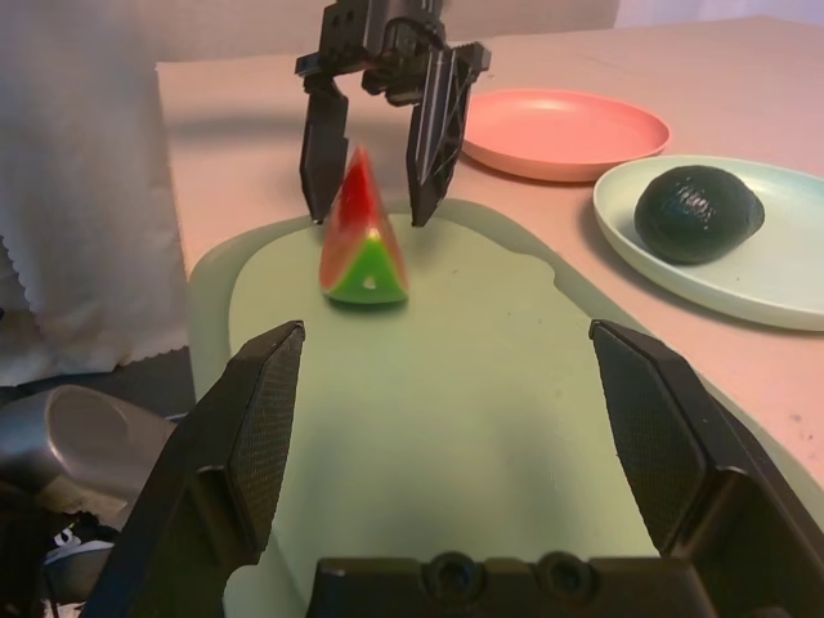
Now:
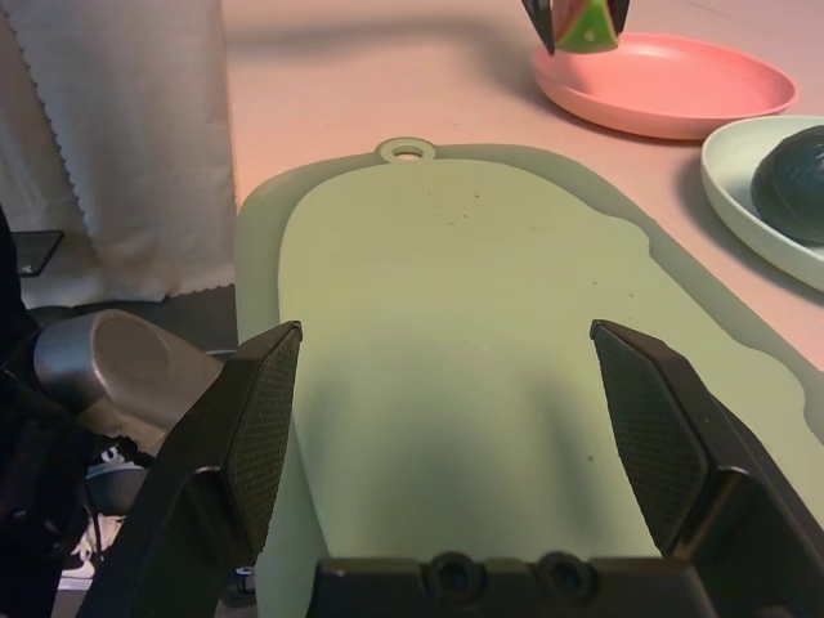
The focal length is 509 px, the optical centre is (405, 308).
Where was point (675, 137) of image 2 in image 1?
[572, 180]
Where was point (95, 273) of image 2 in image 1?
[40, 349]
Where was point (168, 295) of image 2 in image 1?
[118, 364]
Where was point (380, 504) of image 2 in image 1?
[332, 525]
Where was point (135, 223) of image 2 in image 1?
[81, 294]
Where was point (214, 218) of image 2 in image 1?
[162, 282]
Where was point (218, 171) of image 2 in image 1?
[163, 236]
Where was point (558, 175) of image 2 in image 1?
[474, 222]
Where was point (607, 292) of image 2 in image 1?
[520, 321]
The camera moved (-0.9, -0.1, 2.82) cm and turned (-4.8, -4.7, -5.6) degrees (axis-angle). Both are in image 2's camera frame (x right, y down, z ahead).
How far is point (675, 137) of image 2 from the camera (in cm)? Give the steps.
In image 1: (572, 180)
Lens distortion: small
Without the rotation = (572, 180) rotated by (4.8, 4.7, 5.6) degrees = (639, 149)
Parallax in x = 639 - 675 = -36 px
Pixels from centre = 639 - 405 = 234 px
Depth = (focal length * move right - pixels from centre * move ahead) / parallax = (509 * (-0.9) - 234 * 2.82) / (-36) = (-458.1 - 659.88) / (-36) = -1117.98 / (-36) = 31.1 cm
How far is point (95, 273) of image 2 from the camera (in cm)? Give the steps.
In image 1: (40, 349)
Lens distortion: small
Without the rotation = (40, 349) rotated by (4.8, 4.7, 5.6) degrees = (100, 273)
Parallax in x = 100 - 95 = 5 px, too small to triangulate
Depth ≈ 106.4 cm
